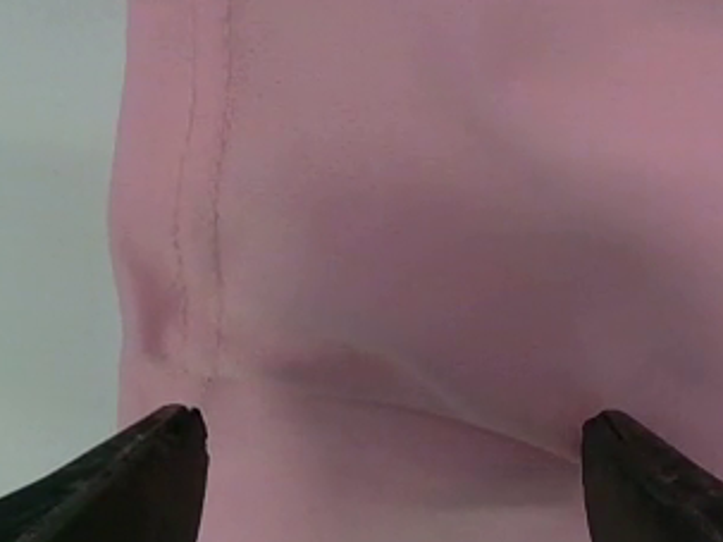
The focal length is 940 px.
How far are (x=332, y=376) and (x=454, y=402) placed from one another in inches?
0.88

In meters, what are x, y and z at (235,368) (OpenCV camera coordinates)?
(-0.023, 0.018, 0.173)

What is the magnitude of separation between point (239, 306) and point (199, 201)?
20 mm

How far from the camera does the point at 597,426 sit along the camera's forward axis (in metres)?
0.134

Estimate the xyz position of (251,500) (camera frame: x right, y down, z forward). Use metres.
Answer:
(-0.021, 0.045, 0.182)

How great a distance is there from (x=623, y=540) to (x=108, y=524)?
2.49 inches

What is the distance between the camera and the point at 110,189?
173 mm

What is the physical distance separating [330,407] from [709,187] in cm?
7.7

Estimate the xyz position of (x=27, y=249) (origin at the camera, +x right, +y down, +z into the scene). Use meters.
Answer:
(-0.064, -0.004, 0.185)

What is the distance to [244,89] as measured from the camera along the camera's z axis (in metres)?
0.160

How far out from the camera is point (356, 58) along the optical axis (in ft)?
0.497

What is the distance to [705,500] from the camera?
97 millimetres

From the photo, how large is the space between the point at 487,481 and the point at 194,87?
3.35 inches

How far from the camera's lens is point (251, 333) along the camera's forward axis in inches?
6.65

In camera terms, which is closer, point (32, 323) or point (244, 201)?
point (244, 201)

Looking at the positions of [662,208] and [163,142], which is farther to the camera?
[163,142]

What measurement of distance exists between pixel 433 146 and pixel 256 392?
0.191ft

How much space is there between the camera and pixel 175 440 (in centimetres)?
13.9

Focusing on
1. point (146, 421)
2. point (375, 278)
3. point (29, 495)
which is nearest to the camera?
point (29, 495)

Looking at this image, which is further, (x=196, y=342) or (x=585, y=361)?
(x=196, y=342)

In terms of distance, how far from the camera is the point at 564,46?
0.462 feet

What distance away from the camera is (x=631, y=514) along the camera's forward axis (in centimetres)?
11.0

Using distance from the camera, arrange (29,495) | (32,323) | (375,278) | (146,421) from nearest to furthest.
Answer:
(29,495) < (146,421) < (375,278) < (32,323)
